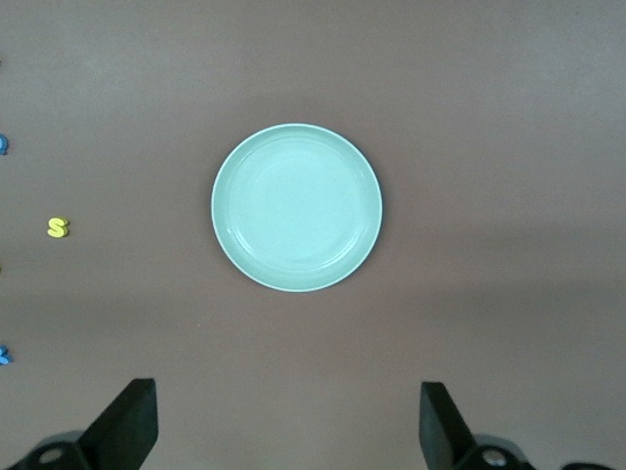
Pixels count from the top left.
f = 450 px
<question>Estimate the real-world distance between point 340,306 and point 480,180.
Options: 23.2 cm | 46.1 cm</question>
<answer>23.2 cm</answer>
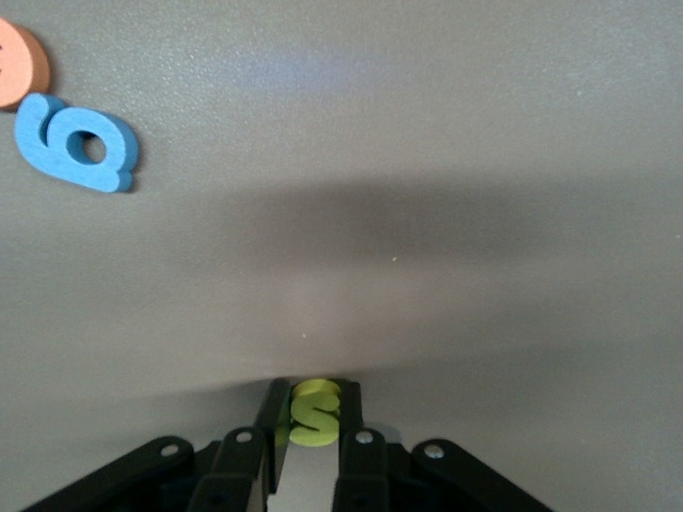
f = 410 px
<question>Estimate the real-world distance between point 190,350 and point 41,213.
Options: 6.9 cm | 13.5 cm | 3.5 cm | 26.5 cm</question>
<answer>6.9 cm</answer>
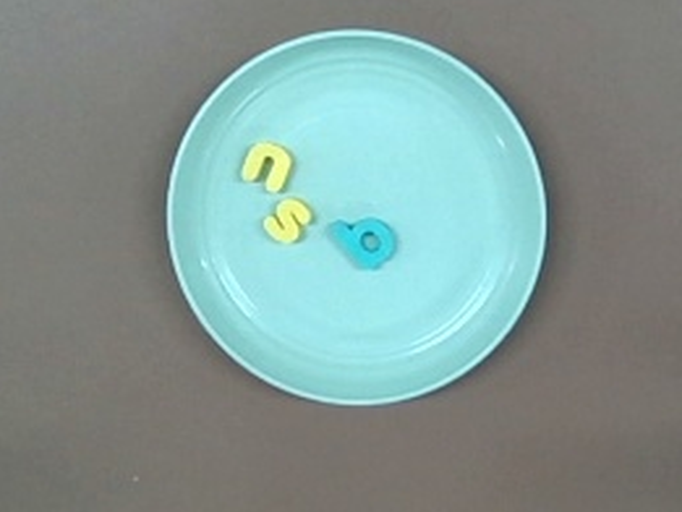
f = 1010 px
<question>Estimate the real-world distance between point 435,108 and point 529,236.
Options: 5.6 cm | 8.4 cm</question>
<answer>8.4 cm</answer>
